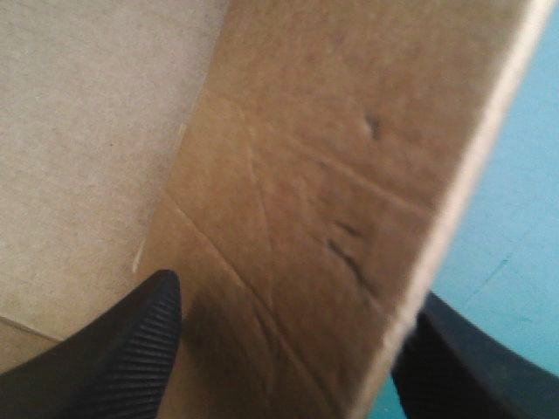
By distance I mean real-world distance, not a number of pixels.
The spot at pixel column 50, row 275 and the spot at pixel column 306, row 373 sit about fourteen centimetres from each other.
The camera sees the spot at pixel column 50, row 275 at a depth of nineteen centimetres.
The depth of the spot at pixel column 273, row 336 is ten centimetres.
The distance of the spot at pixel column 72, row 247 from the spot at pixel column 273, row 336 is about twelve centimetres.
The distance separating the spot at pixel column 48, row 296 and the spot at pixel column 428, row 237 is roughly eighteen centimetres.
